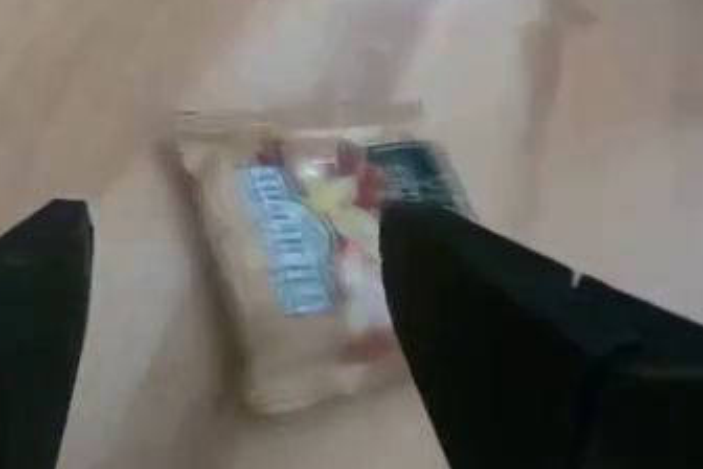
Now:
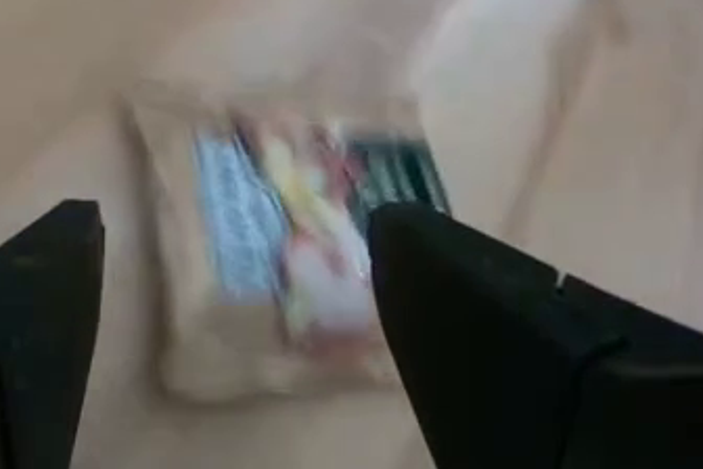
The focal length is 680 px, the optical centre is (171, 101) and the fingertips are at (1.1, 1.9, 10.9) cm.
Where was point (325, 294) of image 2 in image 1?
[374, 298]
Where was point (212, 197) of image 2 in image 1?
[261, 219]
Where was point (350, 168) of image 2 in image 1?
[374, 176]
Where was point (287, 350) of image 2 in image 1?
[349, 356]
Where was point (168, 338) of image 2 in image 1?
[242, 355]
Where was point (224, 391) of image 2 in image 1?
[298, 401]
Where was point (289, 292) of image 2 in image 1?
[344, 301]
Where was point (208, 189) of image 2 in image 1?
[255, 211]
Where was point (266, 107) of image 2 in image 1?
[291, 127]
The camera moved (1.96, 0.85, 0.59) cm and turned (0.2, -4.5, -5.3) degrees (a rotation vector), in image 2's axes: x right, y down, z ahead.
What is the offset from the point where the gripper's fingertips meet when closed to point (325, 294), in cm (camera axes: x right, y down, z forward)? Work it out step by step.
Match in image 1: (374, 298)
Lens distortion: small
Corrected for the turn = (374, 298) rotated by (-0.2, 4.5, 5.3) degrees = (414, 327)
Parallax in x = 414 - 325 = 89 px
Pixels from centre = 414 - 171 = 243 px
Depth = (focal length * move right - pixels from centre * move ahead) / parallax = (680 * 1.96 - 243 * 0.59) / 89 = (1332.8 - 143.37) / 89 = 1189.43 / 89 = 13.4 cm
Right of the camera = (x - centre x) * depth / focal length = (325 - 171) * 13.4 / 680 = 3.0 cm
Down from the camera = (y - centre y) * depth / focal length = (294 - 101) * 13.4 / 680 = 3.8 cm
From the fingertips = (right, down, depth) - fingertips = (3.0, 3.8, 13.4) - (1.1, 1.9, 10.9) = (1.9, 1.9, 2.5) cm
Between the fingers? no
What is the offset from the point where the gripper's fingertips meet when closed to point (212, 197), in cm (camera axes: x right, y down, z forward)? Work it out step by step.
Match in image 1: (261, 219)
Lens distortion: small
Corrected for the turn = (261, 219) rotated by (-0.2, 4.5, 5.3) degrees = (304, 233)
Parallax in x = 304 - 212 = 92 px
Pixels from centre = 304 - 171 = 133 px
Depth = (focal length * move right - pixels from centre * move ahead) / parallax = (680 * 1.96 - 133 * 0.59) / 92 = (1332.8 - 78.47) / 92 = 1254.33 / 92 = 13.6 cm
Right of the camera = (x - centre x) * depth / focal length = (212 - 171) * 13.6 / 680 = 0.8 cm
Down from the camera = (y - centre y) * depth / focal length = (197 - 101) * 13.6 / 680 = 1.9 cm
From the fingertips = (right, down, depth) - fingertips = (0.8, 1.9, 13.6) - (1.1, 1.9, 10.9) = (-0.3, 0.0, 2.7) cm
Between the fingers? no
